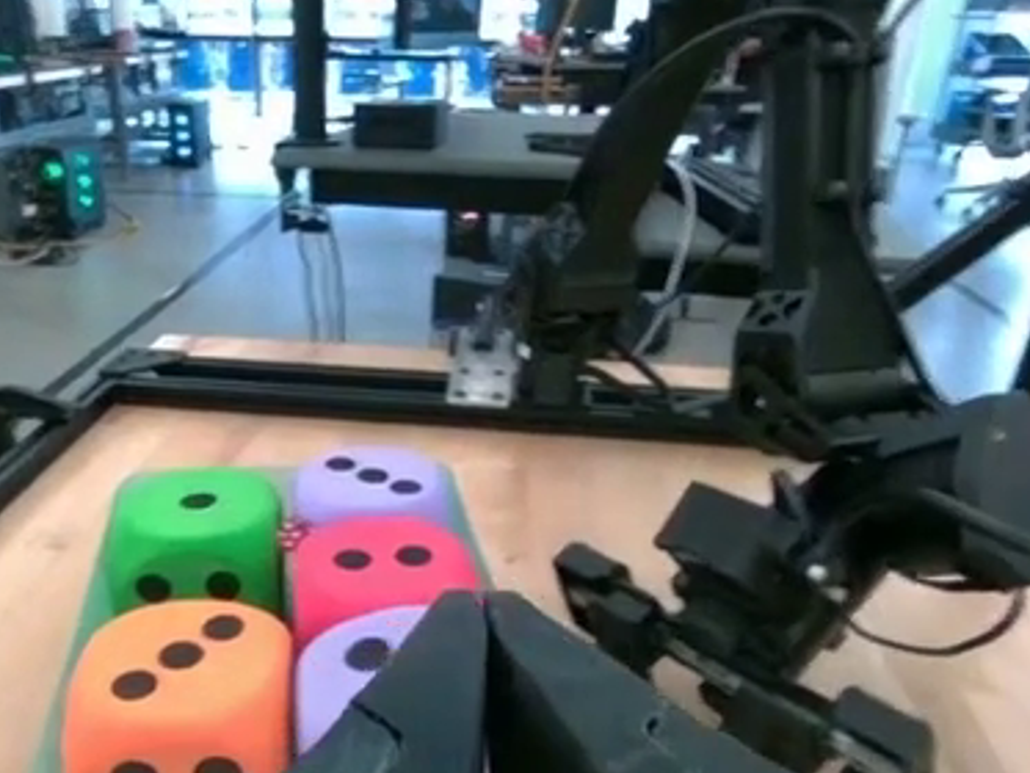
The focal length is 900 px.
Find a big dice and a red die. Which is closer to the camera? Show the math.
Big dice: at (175, 719), depth ≈ 30.8 cm
Red die: at (371, 564), depth ≈ 39.4 cm
Comparison: 30.8 < 39.4
Answer: big dice
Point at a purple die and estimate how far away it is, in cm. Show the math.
Position in the image: (365, 481)
Edge pixels: (294, 484), (448, 487)
Span in pixels = √((448 - 294)² + (487 - 484)²) = 154 px
Real span ≈ 7.9 cm
Depth = focal length × real span / span in pixels = 900 × 7.9 / 154 = 46.2 cm
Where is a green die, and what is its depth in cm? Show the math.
Position in the image: (194, 550)
Edge pixels: (106, 542), (277, 542)
Span in pixels = 277 - 106 = 171 px
Real span ≈ 8.1 cm
Depth = focal length × real span / span in pixels = 900 × 8.1 / 171 = 42.6 cm
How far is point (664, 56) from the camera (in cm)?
49.3
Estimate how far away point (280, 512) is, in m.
0.449
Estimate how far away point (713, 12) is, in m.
0.450
